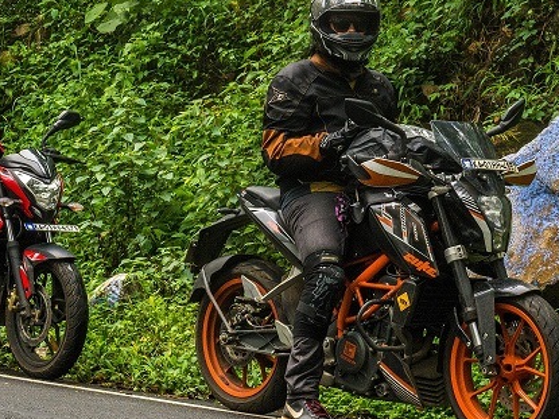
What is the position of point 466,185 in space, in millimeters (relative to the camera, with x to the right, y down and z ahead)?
(983, -127, 7096)

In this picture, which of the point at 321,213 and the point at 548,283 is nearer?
the point at 321,213

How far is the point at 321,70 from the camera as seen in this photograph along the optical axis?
7854 millimetres

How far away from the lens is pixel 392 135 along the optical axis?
7439mm

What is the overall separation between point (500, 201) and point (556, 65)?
204 inches

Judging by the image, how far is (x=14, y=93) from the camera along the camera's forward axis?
54.1 feet

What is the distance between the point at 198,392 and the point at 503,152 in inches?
151

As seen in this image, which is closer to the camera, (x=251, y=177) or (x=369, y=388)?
(x=369, y=388)

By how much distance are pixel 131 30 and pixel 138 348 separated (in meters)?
7.22

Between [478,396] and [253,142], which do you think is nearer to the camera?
[478,396]

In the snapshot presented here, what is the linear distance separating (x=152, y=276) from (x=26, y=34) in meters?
6.87

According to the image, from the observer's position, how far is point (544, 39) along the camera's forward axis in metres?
12.4

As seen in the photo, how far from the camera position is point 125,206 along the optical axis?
12.6m

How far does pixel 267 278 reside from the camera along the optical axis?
322 inches

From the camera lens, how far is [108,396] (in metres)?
8.56

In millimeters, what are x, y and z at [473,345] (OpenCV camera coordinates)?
(991, 695, 6916)

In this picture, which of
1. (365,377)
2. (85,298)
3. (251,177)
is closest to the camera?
(365,377)

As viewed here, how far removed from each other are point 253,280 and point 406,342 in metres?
1.30

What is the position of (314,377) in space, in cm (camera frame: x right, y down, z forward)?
(20, 94, 759)

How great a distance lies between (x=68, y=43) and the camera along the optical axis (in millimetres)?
16356

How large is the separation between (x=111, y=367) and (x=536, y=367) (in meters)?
3.61

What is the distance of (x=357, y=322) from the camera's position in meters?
7.54

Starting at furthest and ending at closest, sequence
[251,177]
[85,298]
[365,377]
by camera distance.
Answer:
[251,177], [85,298], [365,377]
